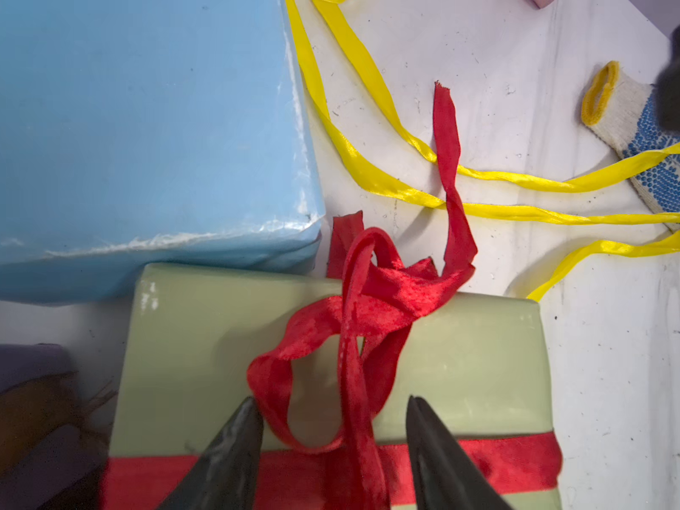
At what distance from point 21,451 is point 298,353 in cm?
9.5

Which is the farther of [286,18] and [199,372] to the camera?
[286,18]

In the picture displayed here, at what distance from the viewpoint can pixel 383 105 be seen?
0.210m

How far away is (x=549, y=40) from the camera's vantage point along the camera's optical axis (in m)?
0.261

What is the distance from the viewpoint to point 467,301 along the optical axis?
0.127m

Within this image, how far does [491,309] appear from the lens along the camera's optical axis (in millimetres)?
128

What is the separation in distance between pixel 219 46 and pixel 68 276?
0.100 metres

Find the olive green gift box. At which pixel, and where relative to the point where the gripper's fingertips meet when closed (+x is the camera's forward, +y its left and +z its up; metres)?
(468, 352), offset (0.026, -0.054, 0.011)

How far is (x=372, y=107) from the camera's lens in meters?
0.213

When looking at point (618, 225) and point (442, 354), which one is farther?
point (618, 225)

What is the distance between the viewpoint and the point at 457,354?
12.0 centimetres

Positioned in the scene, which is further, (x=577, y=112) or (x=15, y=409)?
(x=577, y=112)

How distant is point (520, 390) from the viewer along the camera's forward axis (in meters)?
0.123

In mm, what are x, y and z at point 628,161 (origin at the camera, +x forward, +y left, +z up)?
(233, -236, 72)

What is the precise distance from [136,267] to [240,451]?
76 mm

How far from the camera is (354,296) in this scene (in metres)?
0.100

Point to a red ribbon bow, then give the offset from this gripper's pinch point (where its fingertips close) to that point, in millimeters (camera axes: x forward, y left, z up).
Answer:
(362, 309), offset (6, -8, 31)

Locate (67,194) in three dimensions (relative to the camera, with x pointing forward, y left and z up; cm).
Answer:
(9.4, 9.0, 1.9)

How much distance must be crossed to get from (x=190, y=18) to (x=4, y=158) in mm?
80
